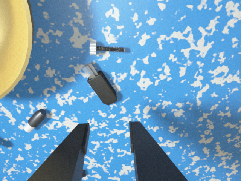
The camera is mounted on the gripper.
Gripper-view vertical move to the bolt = up
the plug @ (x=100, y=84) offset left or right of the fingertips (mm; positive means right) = -12
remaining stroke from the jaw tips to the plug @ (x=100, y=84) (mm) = 77
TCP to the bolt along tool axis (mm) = 81
